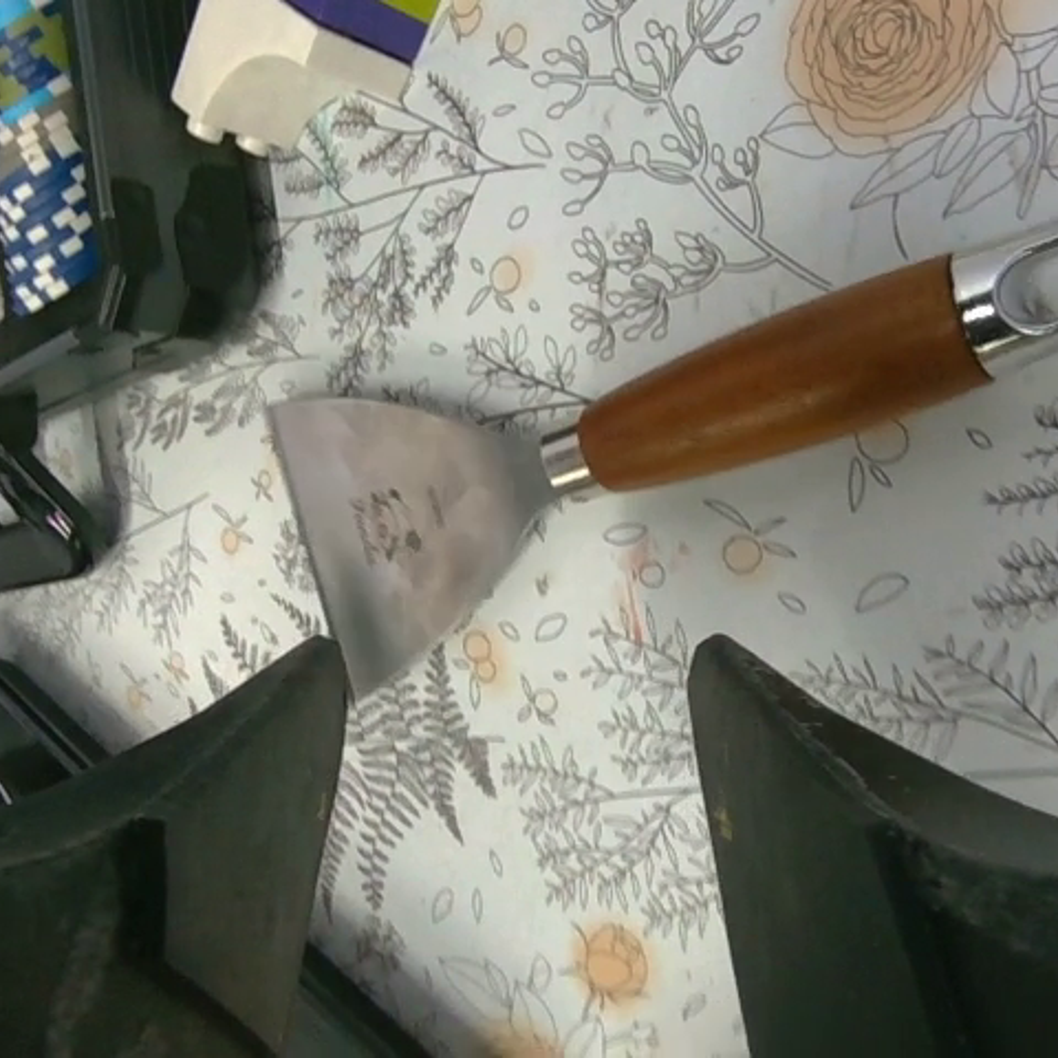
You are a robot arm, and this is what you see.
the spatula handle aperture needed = 23 mm.
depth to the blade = 242 mm.
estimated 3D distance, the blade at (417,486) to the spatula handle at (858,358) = 118 mm.
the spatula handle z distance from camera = 158 mm.
